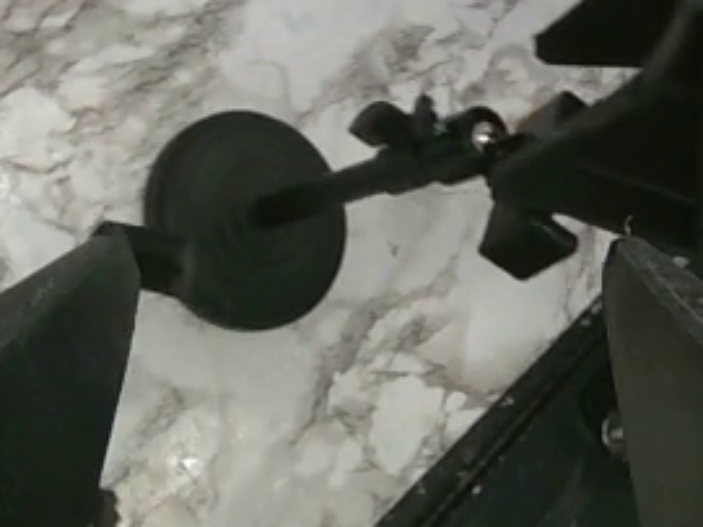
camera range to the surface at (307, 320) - 0.541 metres
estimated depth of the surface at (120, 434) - 0.473 metres
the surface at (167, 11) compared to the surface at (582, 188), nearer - The surface at (582, 188)
